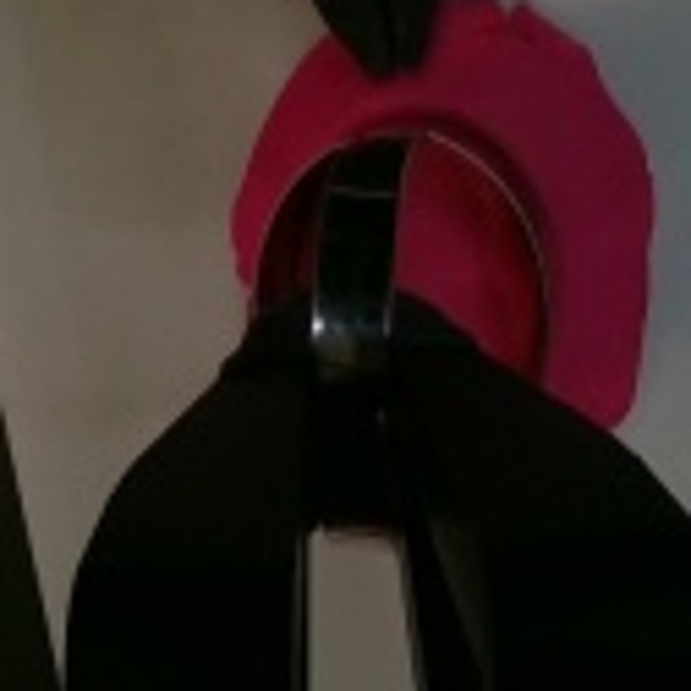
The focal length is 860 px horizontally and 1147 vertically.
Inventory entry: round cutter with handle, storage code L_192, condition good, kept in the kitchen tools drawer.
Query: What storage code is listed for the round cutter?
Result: The storage code listed for the round cutter is L_192.
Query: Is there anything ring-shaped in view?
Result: Yes, there is
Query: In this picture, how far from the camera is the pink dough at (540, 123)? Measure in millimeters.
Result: 174 mm
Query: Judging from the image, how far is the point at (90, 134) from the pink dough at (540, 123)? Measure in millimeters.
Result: 104 mm
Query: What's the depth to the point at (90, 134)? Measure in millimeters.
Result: 200 mm
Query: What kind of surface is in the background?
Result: A plain, pale surface
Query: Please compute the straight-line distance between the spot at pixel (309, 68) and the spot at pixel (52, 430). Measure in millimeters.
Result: 98 mm
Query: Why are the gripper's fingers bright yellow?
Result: They aren't yellow; they're black.
